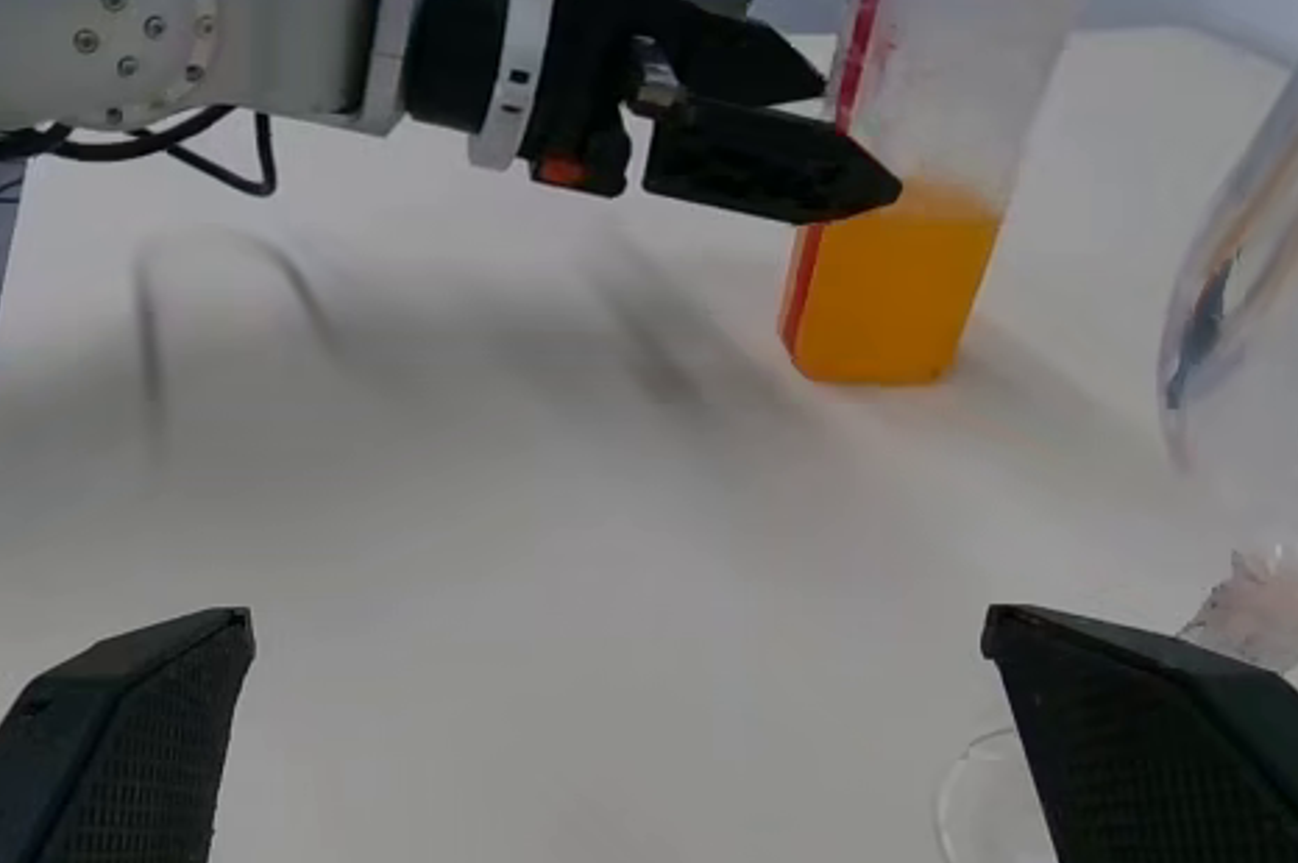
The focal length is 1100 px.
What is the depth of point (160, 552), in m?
0.283
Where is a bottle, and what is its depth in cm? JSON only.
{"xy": [965, 1], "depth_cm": 30.2}
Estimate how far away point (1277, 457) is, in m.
0.135
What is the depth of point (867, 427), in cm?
34.8
